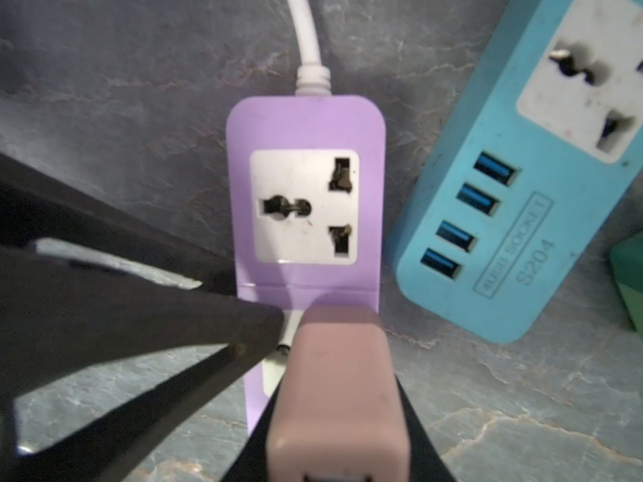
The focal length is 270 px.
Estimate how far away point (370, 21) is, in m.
0.101
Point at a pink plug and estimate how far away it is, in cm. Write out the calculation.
Pixel: (334, 376)
Endpoints: (279, 393), (398, 393)
Size in pixels = 398 - 279 = 119 px
True size ≈ 2.6 cm
Depth = focal length · true size / size in pixels = 270 · 2.6 / 119 = 5.9 cm
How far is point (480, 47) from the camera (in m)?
0.101
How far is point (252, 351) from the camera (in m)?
0.086
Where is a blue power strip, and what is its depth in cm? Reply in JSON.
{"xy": [530, 209], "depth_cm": 8.2}
